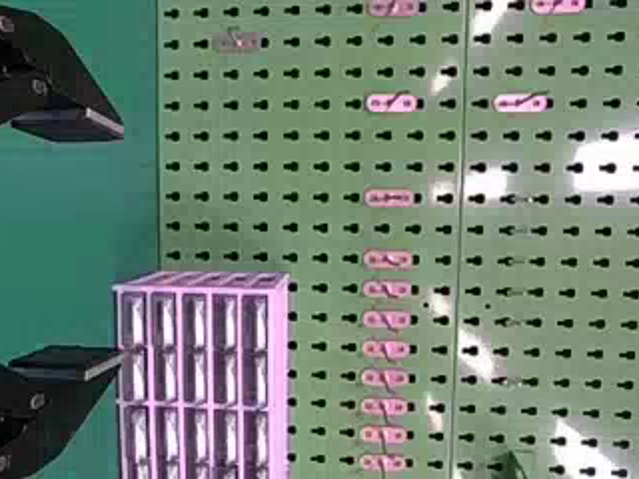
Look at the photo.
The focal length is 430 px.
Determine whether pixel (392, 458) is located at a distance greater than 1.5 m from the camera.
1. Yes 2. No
2
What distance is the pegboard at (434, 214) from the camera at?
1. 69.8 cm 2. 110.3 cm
1
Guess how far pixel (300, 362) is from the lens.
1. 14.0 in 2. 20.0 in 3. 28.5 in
3
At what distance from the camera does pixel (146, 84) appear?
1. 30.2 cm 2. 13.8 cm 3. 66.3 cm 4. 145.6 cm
3
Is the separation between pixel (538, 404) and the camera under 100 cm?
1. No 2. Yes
2
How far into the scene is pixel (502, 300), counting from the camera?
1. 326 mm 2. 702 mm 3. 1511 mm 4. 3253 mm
2
